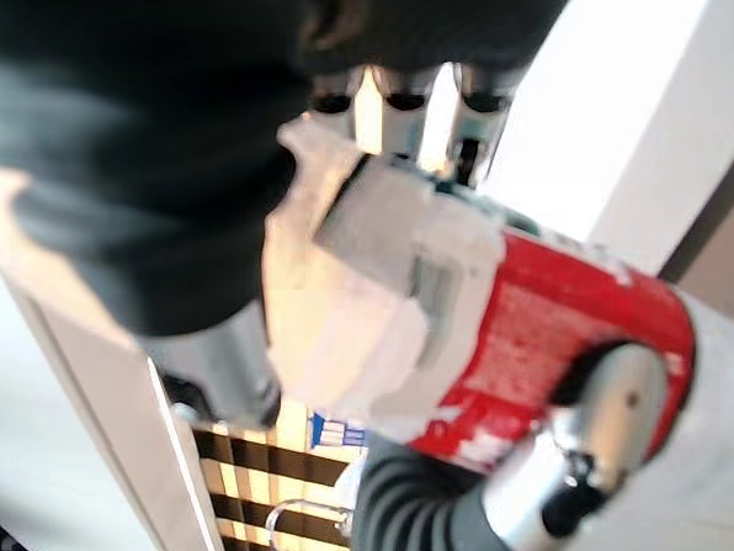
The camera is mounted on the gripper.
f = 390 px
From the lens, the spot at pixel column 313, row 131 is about 97 mm away.
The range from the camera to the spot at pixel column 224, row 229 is 57 mm.
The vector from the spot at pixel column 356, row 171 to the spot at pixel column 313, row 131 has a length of 16 mm.
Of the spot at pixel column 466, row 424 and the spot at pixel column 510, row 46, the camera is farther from the spot at pixel column 466, row 424.
